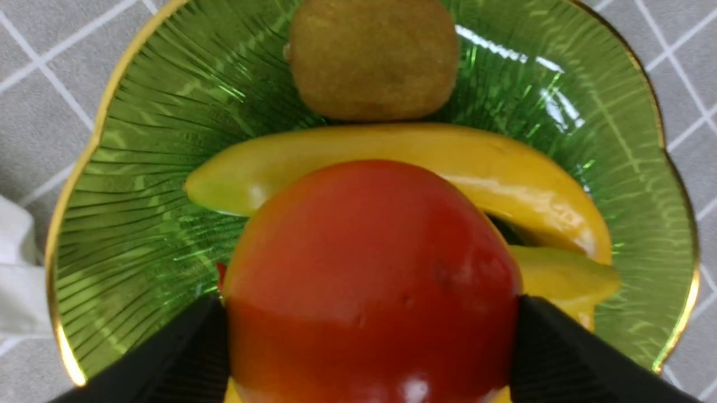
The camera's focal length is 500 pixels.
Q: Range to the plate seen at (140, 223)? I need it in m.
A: 0.19 m
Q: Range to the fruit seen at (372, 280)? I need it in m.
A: 0.09 m
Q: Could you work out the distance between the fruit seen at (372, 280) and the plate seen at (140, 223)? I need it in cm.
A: 13 cm
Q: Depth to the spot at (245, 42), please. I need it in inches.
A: 8 in
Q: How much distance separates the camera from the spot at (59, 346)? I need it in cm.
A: 18 cm
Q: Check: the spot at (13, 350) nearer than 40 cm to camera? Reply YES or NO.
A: YES
